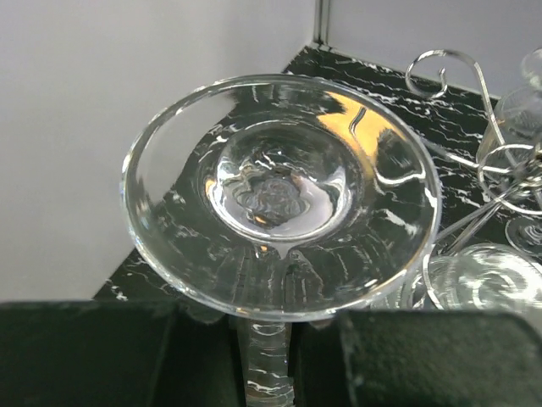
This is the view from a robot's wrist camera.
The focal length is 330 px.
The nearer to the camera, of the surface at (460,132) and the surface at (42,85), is the surface at (42,85).
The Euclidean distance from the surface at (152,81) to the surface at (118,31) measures 8cm.
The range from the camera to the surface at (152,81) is 46cm.
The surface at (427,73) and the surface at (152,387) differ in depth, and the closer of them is the surface at (152,387).
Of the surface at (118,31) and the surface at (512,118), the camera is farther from the surface at (118,31).
